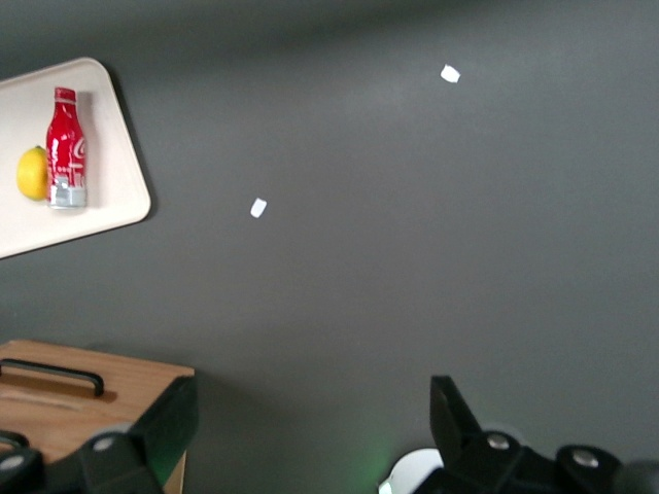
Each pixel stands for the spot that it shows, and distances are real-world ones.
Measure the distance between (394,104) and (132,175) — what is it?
455 mm

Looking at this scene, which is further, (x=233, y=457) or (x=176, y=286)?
(x=233, y=457)

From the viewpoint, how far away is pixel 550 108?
646mm

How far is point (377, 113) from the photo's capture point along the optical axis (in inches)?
25.54

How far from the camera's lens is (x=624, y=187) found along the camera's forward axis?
666mm

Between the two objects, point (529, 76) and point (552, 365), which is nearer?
point (529, 76)

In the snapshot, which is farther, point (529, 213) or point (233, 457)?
point (233, 457)

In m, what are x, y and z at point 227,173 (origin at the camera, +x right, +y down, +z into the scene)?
(-0.180, -0.125, 0.666)

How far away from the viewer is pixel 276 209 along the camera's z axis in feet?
2.214

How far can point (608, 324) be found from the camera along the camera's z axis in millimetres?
705

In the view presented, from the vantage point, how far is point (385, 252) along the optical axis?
2.251 feet

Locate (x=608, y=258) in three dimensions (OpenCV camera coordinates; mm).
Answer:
(477, 20, 685)

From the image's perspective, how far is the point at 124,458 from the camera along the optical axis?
0.299 feet

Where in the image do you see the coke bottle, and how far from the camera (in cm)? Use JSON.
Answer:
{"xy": [66, 146], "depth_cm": 61.9}

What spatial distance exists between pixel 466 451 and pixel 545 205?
2.214ft

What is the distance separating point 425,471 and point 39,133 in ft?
2.915

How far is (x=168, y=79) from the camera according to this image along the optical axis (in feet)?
2.108

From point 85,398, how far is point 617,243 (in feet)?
2.958
